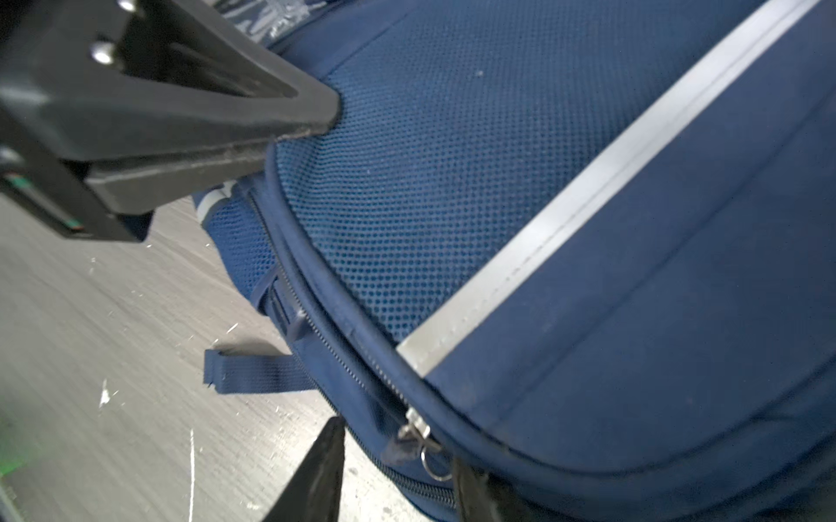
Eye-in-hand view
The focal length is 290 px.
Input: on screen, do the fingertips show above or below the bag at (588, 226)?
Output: Below
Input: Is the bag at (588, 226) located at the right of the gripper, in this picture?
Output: Yes
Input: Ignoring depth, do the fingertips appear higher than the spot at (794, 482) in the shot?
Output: Yes
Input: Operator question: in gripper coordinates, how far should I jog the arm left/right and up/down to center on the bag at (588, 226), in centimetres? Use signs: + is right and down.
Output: 5.1, -6.0
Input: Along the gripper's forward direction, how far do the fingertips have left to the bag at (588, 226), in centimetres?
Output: 1.1
